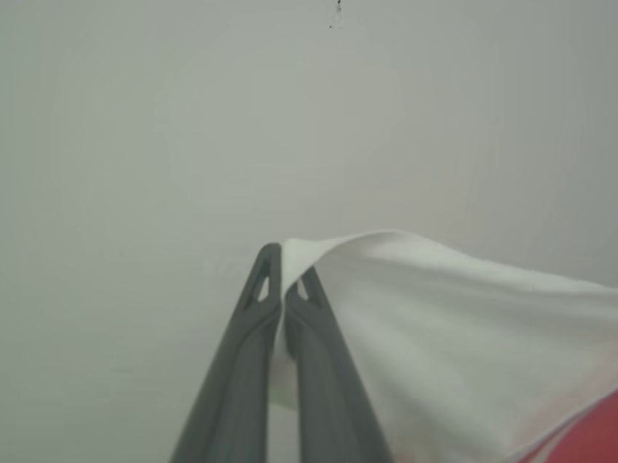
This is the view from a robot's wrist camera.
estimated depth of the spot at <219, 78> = 39 cm
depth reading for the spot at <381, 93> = 43 cm
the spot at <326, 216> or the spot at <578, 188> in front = the spot at <326, 216>
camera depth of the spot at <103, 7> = 36 cm
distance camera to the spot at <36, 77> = 35 cm
